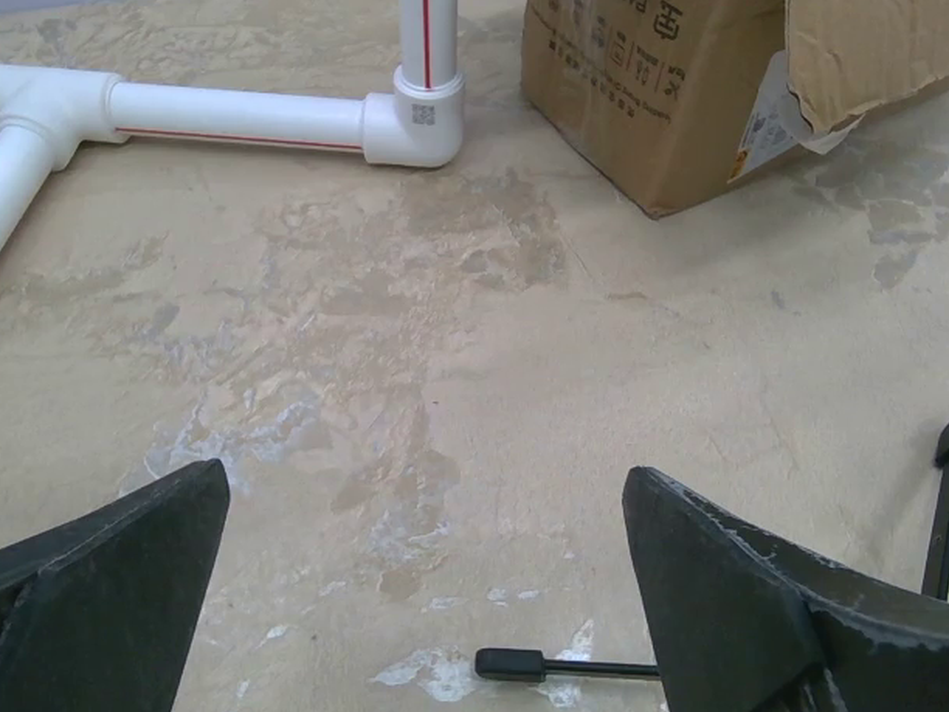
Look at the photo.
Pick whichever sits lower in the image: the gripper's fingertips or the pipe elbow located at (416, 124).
The gripper's fingertips are lower in the image.
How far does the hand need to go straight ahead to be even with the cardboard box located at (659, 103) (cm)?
19.7 cm from the fingertips.
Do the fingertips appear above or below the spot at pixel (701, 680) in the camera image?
The fingertips appear above the spot at pixel (701, 680) in the camera image.
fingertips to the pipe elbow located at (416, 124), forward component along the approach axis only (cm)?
About 21.6 cm along the axis.
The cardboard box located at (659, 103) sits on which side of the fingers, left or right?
I'd say right.
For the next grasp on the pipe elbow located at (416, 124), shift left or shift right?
I'd say left.
